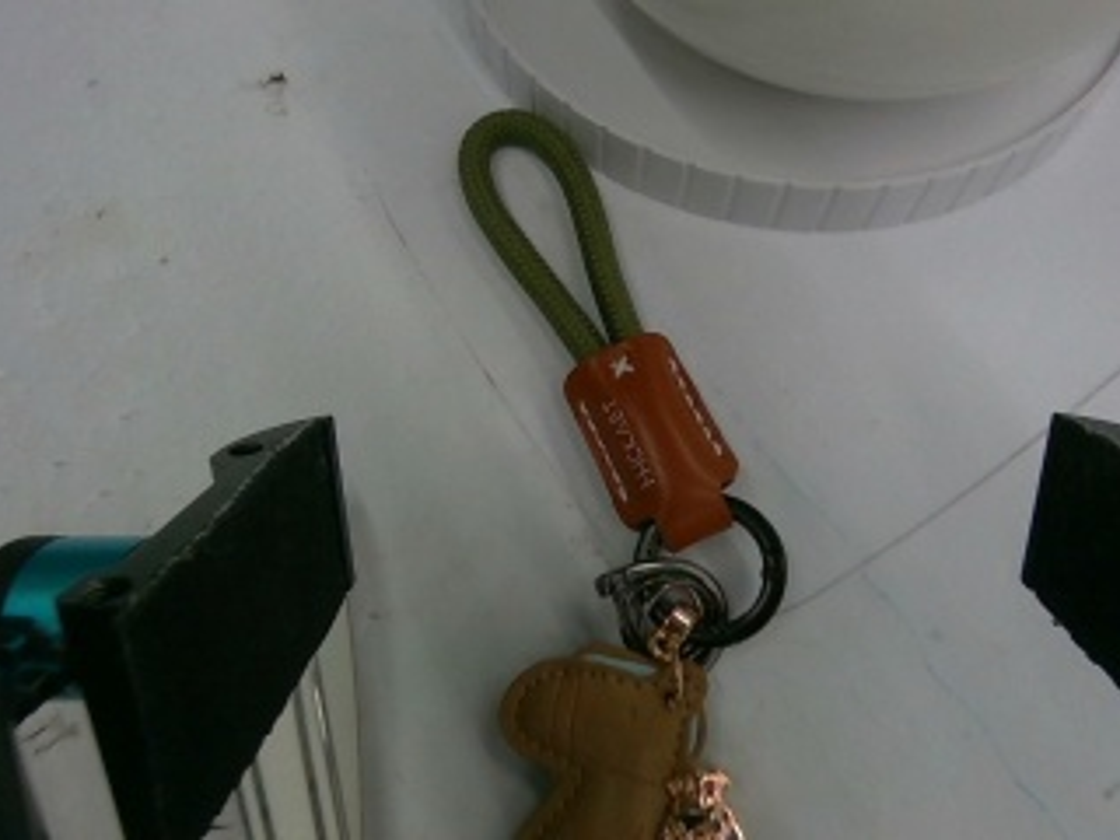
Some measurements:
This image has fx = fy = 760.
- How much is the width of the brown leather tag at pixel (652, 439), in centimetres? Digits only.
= 2.2
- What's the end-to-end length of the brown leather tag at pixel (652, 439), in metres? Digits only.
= 0.039
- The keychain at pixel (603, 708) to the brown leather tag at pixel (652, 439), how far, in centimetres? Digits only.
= 4.7
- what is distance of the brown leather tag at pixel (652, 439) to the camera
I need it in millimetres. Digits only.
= 139
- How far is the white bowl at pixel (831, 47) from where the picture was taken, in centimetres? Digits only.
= 12.8
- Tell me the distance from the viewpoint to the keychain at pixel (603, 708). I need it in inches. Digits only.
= 5.0
